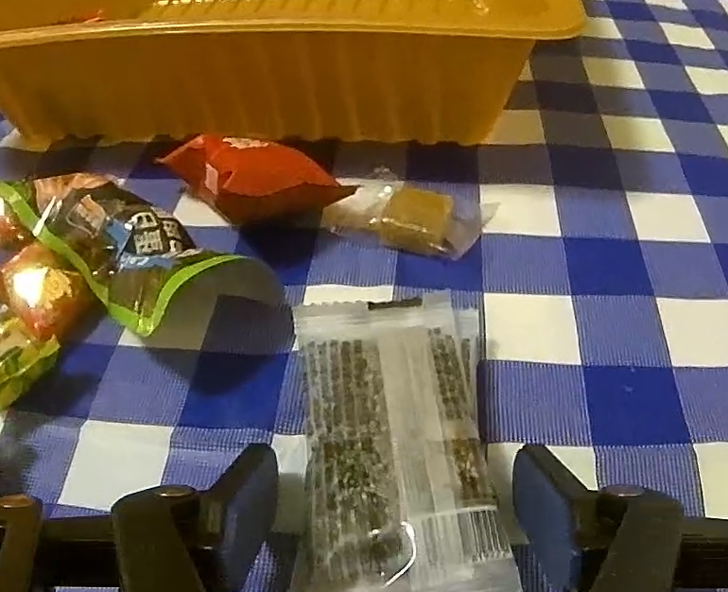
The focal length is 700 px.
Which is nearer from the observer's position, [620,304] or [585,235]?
[620,304]

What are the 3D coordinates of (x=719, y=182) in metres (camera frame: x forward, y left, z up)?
(0.251, -0.139, 0.044)

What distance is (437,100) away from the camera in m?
0.247

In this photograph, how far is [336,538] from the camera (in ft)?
0.415

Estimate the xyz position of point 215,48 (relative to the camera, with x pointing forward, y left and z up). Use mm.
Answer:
(234, 53, 86)

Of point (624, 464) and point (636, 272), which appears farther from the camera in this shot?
point (636, 272)

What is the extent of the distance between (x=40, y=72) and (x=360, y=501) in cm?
22.1

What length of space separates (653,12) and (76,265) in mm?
345

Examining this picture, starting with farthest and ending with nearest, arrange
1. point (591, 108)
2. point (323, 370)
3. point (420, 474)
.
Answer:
1. point (591, 108)
2. point (323, 370)
3. point (420, 474)

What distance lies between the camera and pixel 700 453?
16.8 cm

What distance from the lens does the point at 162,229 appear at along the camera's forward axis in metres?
0.202

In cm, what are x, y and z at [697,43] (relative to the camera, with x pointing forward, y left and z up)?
(34.1, -18.2, 13.9)

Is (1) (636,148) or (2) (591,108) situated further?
(2) (591,108)

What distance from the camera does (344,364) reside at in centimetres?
15.6

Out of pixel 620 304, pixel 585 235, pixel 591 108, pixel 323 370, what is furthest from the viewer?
pixel 591 108

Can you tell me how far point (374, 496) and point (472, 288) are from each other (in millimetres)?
99

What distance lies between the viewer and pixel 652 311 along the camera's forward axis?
0.673 feet

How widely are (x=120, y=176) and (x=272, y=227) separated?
77 millimetres

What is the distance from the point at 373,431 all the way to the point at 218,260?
70 millimetres

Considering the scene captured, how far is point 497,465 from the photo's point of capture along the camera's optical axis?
0.166 meters

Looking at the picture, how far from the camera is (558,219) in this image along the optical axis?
0.779 ft

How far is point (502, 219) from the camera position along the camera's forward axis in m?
0.239

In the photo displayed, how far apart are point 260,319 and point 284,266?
24 mm
